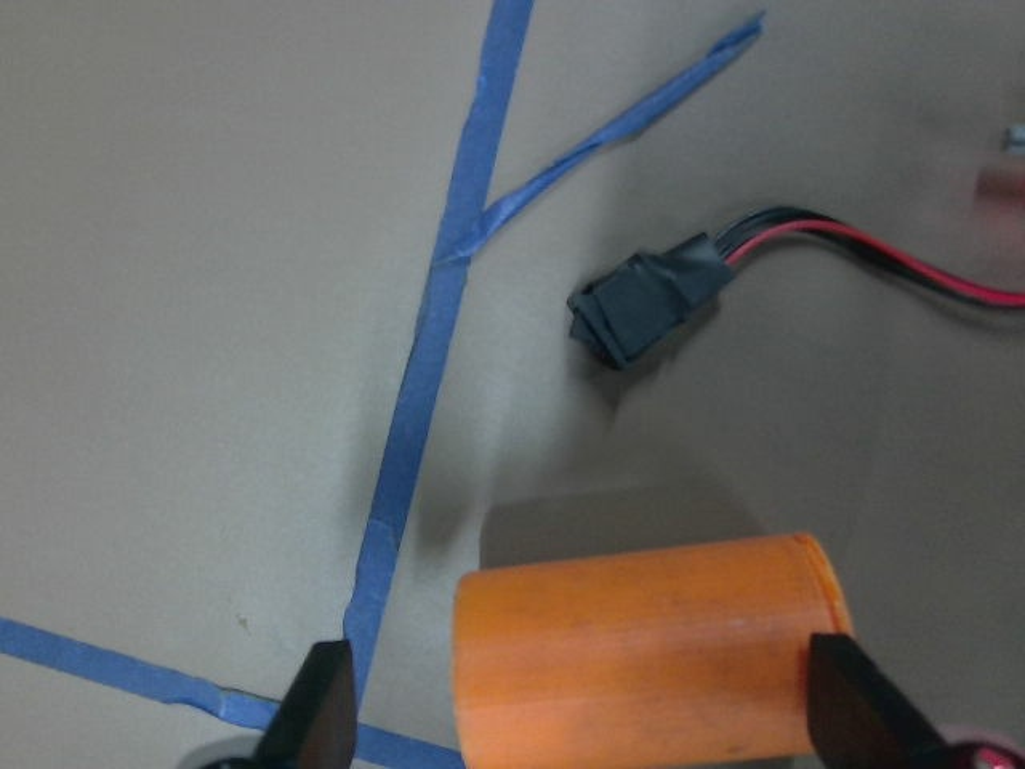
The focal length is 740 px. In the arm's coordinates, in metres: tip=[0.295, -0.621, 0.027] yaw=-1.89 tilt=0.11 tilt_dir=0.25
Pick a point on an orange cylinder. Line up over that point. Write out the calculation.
Orange cylinder: pixel (641, 664)
Where the gripper would land: (574, 653)
Offset right in the image ≈ 0.013 m
Offset up in the image ≈ 0.002 m
Image right, in the arm's axes = (cos(yaw), sin(yaw)) = (cos(-1.89), sin(-1.89)) = (-0.314, -0.949)
Image up, in the arm's axes = (-sin(yaw), cos(yaw)) = (0.949, -0.314)
Move = offset right × image right + offset up × image up = 0.013 × (-0.314, -0.949) + 0.002 × (0.949, -0.314) = (-0.002, -0.013) m
Target = tip + move = (0.295, -0.621) + (-0.002, -0.013) = (0.293, -0.634) m
Length of the move = √((-0.002)² + (-0.013)²) = 0.013 m
Lined up before moving (within 0.02 m)? 0.013 < 0.02, so yes
